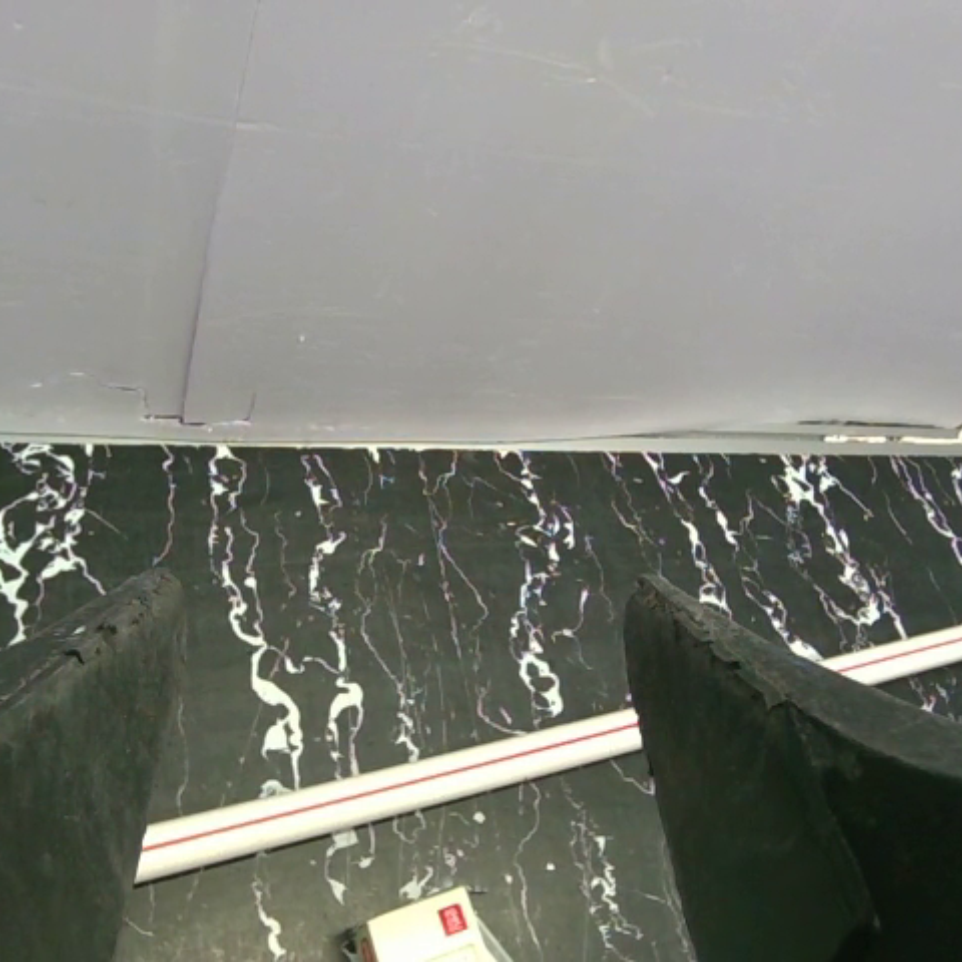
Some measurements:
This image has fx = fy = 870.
[request] is the shared white plastic pipe located at (227, 832) left of the jaws
A. No B. Yes
[reply] B
[request] how far forward along the gripper's axis is the shared white plastic pipe located at (227, 832) relative to the finger tips
A. 0.04 meters B. 0.06 meters
[reply] B
